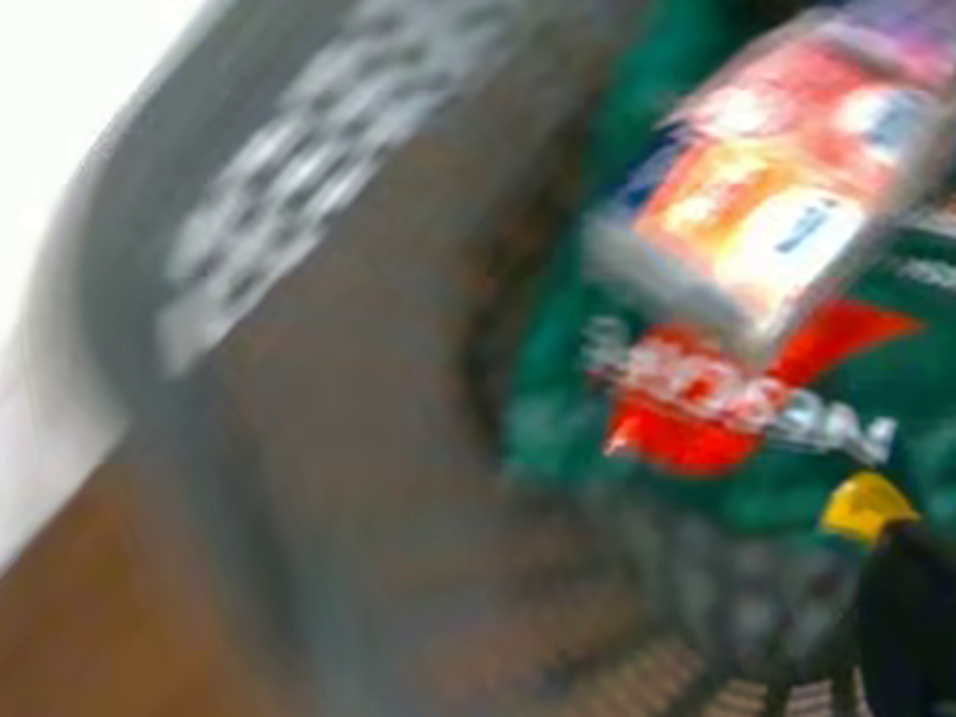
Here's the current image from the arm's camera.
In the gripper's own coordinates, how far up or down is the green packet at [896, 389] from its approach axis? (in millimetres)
down: 142
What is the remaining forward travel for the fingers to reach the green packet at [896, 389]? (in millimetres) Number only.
239
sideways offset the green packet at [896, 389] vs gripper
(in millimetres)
right: 197
